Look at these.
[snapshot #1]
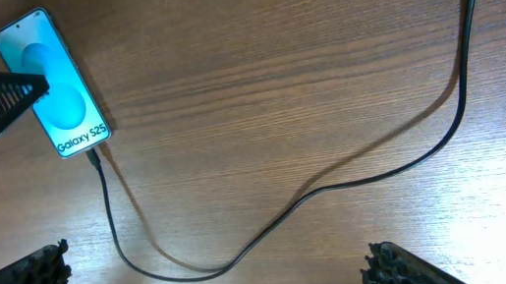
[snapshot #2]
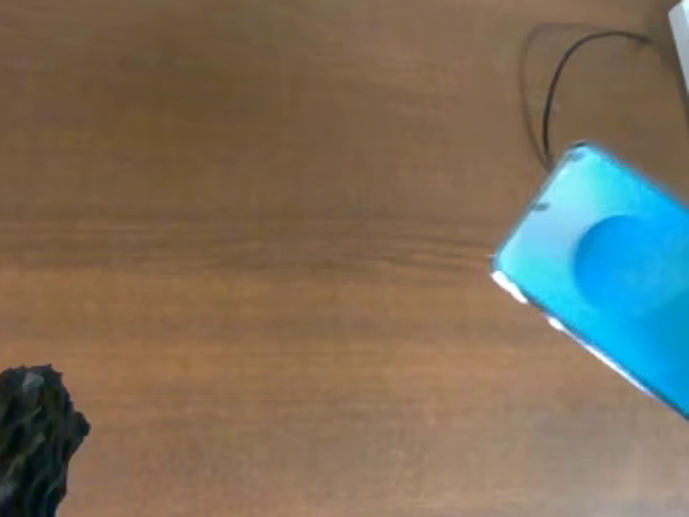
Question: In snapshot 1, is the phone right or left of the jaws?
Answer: left

